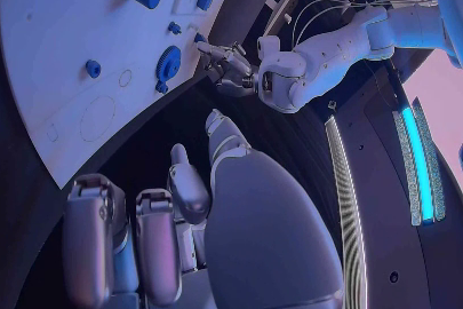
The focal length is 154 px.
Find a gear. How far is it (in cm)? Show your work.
Position in the image: (167, 64)
Endpoints: (156, 89), (176, 48)
Apparent size = √((176 − 156)² + (89 − 48)²) = 46 px
Physical size ≈ 7.6 cm
Depth = focal length × physical size / apparent size = 154 × 7.6 / 46 = 25.4 cm
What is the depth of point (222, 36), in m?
0.407
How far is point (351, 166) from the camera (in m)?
1.460
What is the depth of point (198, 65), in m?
0.412
